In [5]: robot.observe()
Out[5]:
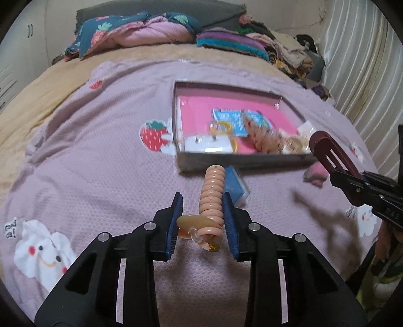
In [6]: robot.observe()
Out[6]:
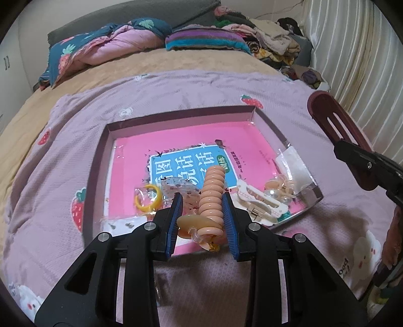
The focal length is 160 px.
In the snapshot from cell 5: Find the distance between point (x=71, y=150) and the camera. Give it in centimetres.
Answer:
19.6 centimetres.
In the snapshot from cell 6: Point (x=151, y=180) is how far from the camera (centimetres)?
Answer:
21.2 centimetres.
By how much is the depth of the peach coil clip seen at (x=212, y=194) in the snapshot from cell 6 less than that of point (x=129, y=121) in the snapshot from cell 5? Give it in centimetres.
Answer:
13.1 centimetres.
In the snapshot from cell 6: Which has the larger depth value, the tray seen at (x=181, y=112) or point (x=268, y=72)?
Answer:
Point (x=268, y=72).
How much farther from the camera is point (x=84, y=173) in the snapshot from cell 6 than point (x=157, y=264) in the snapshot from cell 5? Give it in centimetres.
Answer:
8.4 centimetres.
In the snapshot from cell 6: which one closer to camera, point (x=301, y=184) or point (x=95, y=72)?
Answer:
Point (x=301, y=184).
